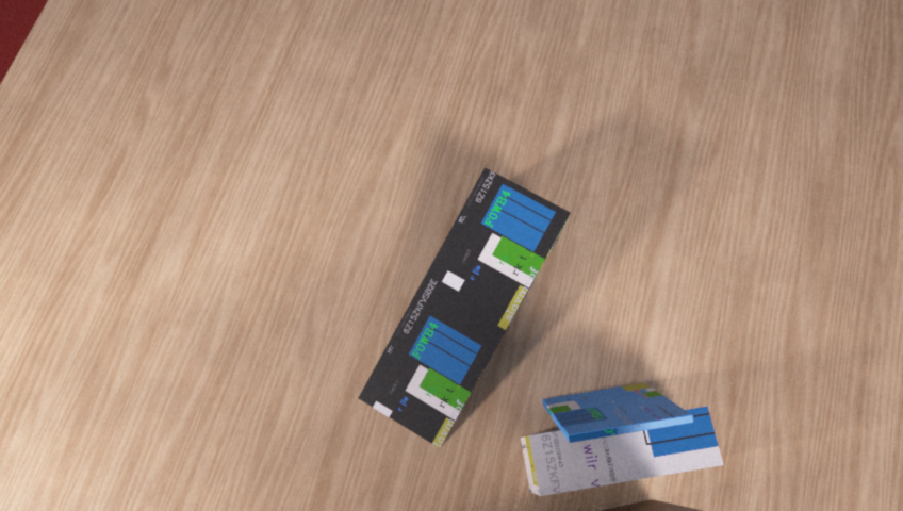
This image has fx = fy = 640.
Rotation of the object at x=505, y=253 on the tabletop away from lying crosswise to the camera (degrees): 60
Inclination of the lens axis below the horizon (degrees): 73
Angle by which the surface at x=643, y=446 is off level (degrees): 0
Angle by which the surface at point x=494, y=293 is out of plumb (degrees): 73
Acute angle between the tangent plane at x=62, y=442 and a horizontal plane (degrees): 0
